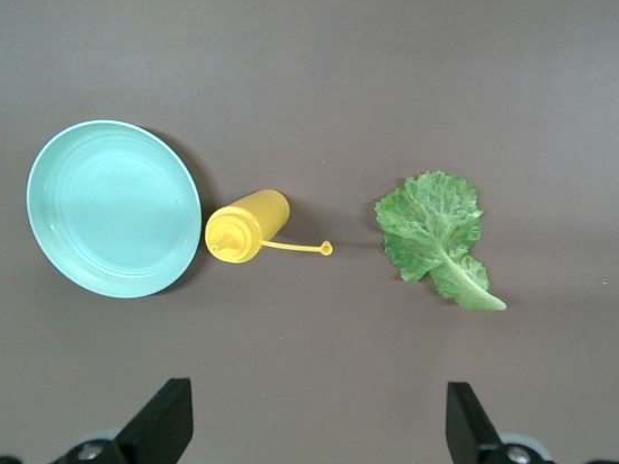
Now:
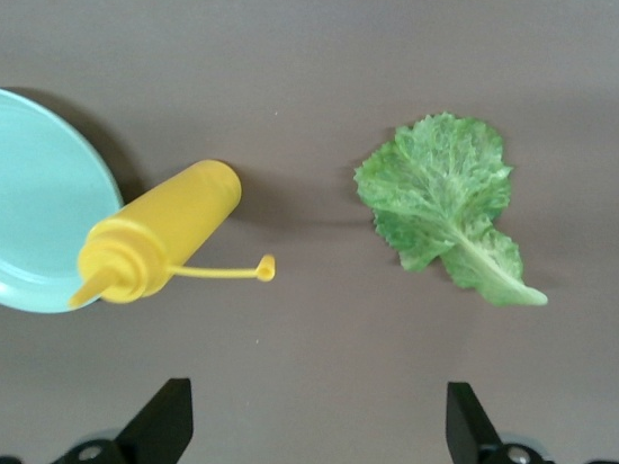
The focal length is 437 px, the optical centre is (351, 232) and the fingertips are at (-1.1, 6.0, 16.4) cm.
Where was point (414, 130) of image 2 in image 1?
[418, 180]
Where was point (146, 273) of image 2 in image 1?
[250, 242]
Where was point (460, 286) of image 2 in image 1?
[444, 297]
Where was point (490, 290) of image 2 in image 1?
[465, 298]
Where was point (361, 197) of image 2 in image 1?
[378, 223]
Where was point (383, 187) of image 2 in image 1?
[394, 217]
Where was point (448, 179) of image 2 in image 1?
[439, 215]
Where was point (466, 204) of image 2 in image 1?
[450, 234]
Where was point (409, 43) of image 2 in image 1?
[418, 124]
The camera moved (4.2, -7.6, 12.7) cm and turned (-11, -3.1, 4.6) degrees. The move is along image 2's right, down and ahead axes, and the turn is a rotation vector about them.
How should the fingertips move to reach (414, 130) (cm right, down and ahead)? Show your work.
Match in image 1: (418, 180)
Lens distortion: small
Without the rotation = (418, 180) rotated by (11, 3.1, -4.6) degrees = (438, 84)
Parallax in y = 84 - 130 = -46 px
Pixels from centre = 84 - 232 = -148 px
Depth = (focal length * move down - pixels from centre * move ahead) / parallax = (437 * (-7.6) - (-148) * 12.7) / (-46) = (-3321.2 - (-1879.6)) / (-46) = -1441.6 / (-46) = 31.3 cm
Right of the camera = (x - centre x) * depth / focal length = (414 - 351) * 31.3 / 437 = 4.5 cm
Down from the camera = (y - centre y) * depth / focal length = (130 - 232) * 31.3 / 437 = -7.3 cm
From the fingertips = (right, down, depth) - fingertips = (4.5, -7.3, 31.3) - (-1.1, 6.0, 16.4) = (5.6, -13.3, 14.9) cm
Would the fingertips close on that exact spot? no
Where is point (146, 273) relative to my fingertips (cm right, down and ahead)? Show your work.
Match in image 1: (250, 242)
Lens distortion: small
Without the rotation = (250, 242) rotated by (11, 3.1, -4.6) degrees = (271, 165)
Parallax in x = 271 - 146 = 125 px
Pixels from centre = 271 - 351 = -80 px
Depth = (focal length * move right - pixels from centre * move ahead) / parallax = (437 * 4.2 - (-80) * 12.7) / 125 = (1835.4 - (-1016)) / 125 = 2851.4 / 125 = 22.8 cm
Right of the camera = (x - centre x) * depth / focal length = (146 - 351) * 22.8 / 437 = -10.7 cm
Down from the camera = (y - centre y) * depth / focal length = (273 - 232) * 22.8 / 437 = 2.1 cm
From the fingertips = (right, down, depth) - fingertips = (-10.7, 2.1, 22.8) - (-1.1, 6.0, 16.4) = (-9.6, -3.9, 6.4) cm
Would the fingertips close on that exact spot? no
